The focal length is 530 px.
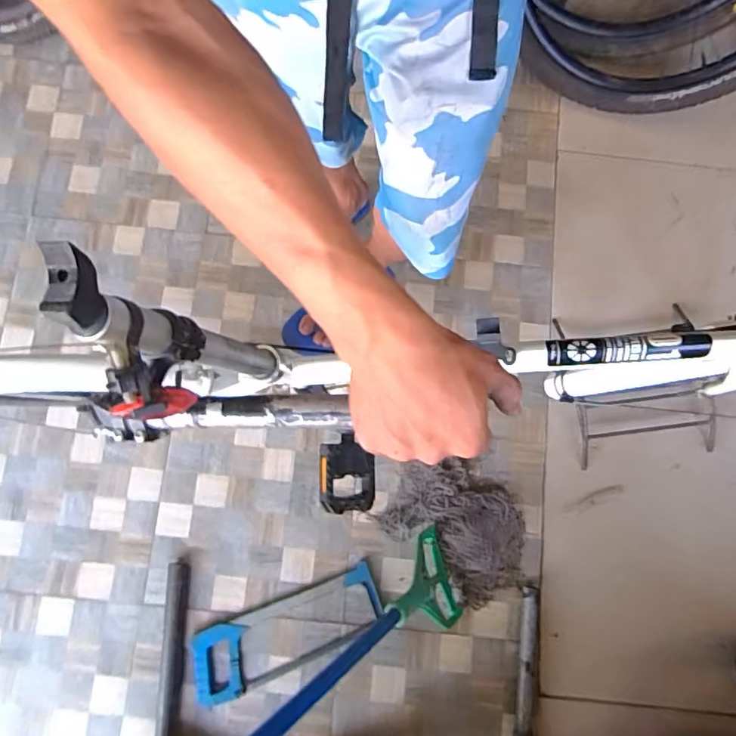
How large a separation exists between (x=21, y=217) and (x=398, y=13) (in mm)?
1081

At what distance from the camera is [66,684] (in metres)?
1.003

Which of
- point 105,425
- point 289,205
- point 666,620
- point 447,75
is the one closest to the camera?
point 289,205

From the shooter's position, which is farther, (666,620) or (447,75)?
(666,620)

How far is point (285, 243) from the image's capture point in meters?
0.314

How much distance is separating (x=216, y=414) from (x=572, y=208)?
1083 millimetres

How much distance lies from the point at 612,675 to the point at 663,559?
0.251m

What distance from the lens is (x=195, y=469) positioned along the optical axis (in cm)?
109.7

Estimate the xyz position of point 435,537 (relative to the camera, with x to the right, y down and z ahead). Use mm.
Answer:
(135, 339, 1052)

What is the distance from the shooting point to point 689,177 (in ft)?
4.079

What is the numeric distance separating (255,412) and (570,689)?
0.978 meters

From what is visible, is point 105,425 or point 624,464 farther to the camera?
point 624,464

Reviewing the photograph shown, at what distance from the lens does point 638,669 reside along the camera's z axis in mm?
1035

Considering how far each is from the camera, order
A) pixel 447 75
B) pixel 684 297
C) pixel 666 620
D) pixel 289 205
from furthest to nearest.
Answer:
pixel 684 297
pixel 666 620
pixel 447 75
pixel 289 205

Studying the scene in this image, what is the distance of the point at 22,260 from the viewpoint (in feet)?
3.843

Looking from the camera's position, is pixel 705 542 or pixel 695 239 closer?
pixel 705 542

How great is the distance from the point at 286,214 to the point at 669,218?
122.3 centimetres

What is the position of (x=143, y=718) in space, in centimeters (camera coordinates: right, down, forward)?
(-42.6, 66.5, 99.6)

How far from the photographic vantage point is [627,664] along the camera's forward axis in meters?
1.038

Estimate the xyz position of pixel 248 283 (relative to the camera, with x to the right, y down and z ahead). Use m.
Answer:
(-0.268, -0.190, 1.185)

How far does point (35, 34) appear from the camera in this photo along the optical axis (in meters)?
1.238

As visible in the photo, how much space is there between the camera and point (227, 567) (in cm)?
105.8

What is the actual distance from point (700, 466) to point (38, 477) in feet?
4.539
